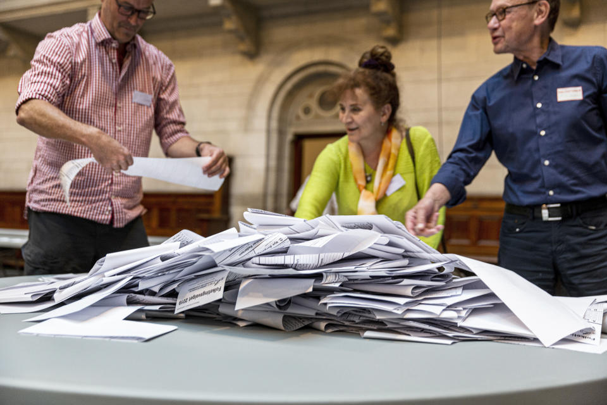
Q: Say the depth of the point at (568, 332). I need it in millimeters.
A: 1519 mm
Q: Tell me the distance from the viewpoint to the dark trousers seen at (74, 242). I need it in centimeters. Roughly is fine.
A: 256 cm
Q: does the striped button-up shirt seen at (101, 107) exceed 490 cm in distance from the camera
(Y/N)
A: N
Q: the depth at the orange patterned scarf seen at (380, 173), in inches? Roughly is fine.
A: 120 in
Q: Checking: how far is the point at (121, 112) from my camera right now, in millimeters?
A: 2653 mm
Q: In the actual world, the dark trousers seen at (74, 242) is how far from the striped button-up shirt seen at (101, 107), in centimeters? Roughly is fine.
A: 48 cm
